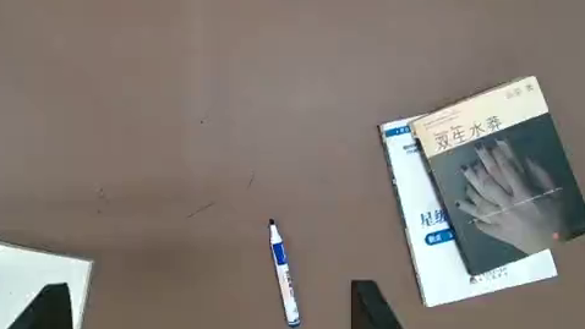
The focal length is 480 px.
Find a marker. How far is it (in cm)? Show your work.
Location: (284, 273)
Edges: (271, 220), (294, 326)
Apparent size = sqrt((294 - 271)^2 + (326 - 220)^2) = 108 px
Actual size: about 13.6 cm
Distance from the camera = focal length * actual size / apparent size = 480 * 13.6 / 108 = 60.4 cm
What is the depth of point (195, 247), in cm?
60.9
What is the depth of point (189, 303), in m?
0.605
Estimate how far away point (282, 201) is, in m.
0.612
